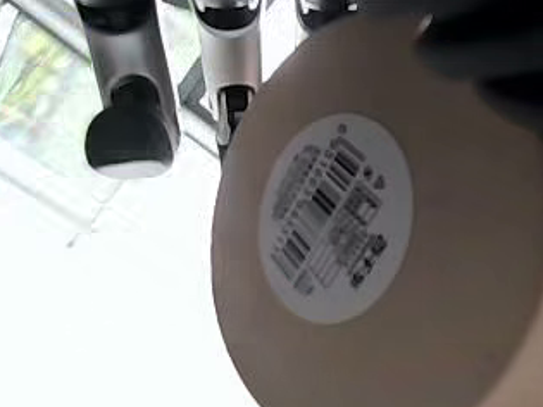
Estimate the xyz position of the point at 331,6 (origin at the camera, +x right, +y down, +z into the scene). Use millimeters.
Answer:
(13, -41, 115)

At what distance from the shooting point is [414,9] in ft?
0.210

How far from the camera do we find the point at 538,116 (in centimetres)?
6.2

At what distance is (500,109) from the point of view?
67mm

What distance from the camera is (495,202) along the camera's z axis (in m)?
0.072

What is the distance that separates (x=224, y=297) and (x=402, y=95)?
54 mm

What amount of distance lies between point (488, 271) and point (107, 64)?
3.48 inches

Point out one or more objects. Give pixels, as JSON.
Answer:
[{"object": "mug", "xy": [407, 276]}, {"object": "round white label", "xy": [335, 202]}]

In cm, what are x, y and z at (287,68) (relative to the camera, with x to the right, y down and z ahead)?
(0.3, -2.5, 10.3)

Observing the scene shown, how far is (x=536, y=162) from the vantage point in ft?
0.229

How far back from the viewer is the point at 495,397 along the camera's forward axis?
0.070 m

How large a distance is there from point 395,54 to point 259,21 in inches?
2.69

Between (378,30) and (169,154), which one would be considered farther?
(169,154)

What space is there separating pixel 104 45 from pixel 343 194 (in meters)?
0.061

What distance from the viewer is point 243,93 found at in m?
0.158

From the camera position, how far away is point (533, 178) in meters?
0.070

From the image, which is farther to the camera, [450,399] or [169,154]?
[169,154]
